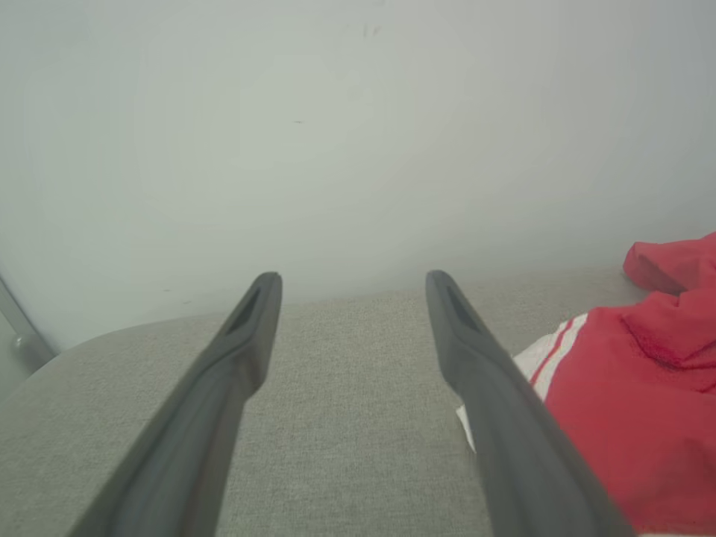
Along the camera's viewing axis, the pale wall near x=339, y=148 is 19.0 in out.
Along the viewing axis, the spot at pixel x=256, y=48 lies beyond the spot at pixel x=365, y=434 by 7.8 in.
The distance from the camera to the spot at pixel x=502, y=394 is 2.6 in.
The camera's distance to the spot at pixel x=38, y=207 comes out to 21.0 in.
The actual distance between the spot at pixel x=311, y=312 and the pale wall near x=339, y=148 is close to 9.1 in.
